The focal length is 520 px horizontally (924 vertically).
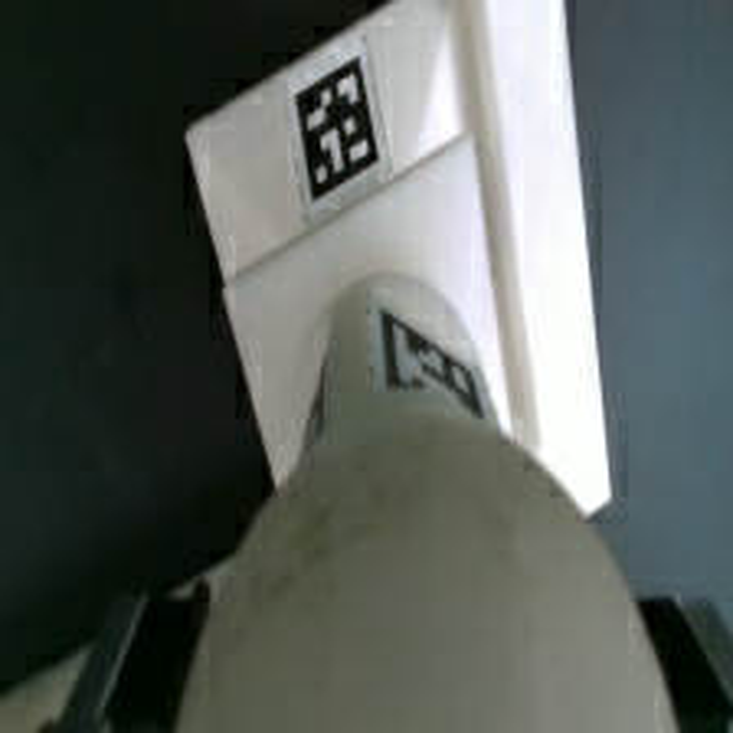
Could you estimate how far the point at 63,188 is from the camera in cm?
16.5

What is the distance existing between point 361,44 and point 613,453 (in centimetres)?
13.0

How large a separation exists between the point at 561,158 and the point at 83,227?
0.485 feet

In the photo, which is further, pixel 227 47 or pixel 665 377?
pixel 665 377

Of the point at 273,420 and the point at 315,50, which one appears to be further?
the point at 315,50

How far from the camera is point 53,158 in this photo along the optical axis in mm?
163

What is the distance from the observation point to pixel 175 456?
186mm

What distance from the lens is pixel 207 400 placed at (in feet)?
0.600

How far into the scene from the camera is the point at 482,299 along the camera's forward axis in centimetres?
12.2

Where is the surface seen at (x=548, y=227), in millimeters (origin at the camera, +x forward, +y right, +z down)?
(148, 50, -21)

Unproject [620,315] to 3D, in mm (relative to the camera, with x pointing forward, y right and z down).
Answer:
(190, 91, -9)

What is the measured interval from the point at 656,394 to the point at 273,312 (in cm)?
15.6

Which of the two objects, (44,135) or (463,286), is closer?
(463,286)

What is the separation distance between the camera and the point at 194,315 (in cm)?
17.6

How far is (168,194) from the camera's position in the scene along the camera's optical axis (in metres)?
0.168

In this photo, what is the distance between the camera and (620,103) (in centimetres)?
17.4

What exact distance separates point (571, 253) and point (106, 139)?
0.143 meters

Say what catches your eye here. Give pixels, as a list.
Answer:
- bulb (427, 541)
